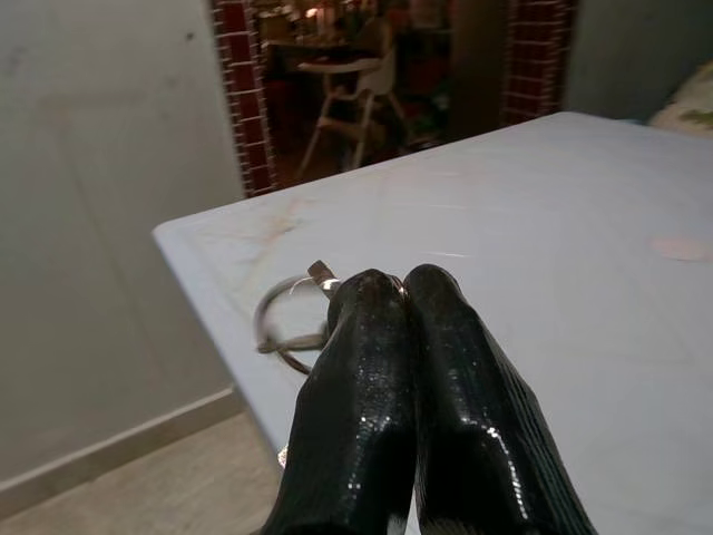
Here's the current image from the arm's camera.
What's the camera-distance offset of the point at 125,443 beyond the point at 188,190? 13.8 cm
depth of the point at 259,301 36.8 cm
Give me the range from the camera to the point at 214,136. 89.3 cm
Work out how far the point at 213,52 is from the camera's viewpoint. 84.3 cm
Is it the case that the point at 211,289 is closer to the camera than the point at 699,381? No
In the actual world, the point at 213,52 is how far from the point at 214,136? 15.2 cm
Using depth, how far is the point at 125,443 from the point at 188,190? 61.2 cm
